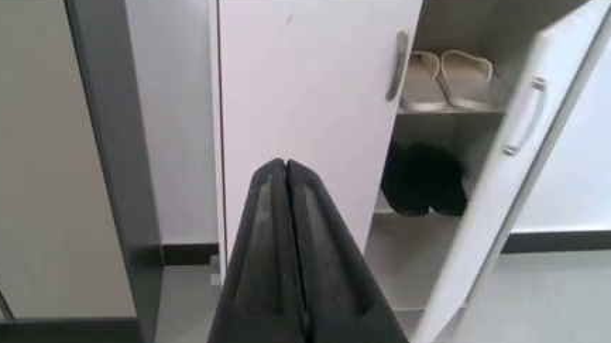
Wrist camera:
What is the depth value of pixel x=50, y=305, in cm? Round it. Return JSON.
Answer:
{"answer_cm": 93}
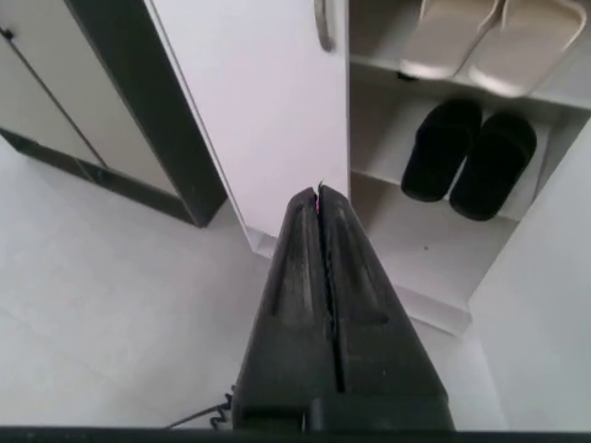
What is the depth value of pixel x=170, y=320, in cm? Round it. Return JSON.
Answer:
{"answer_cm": 107}
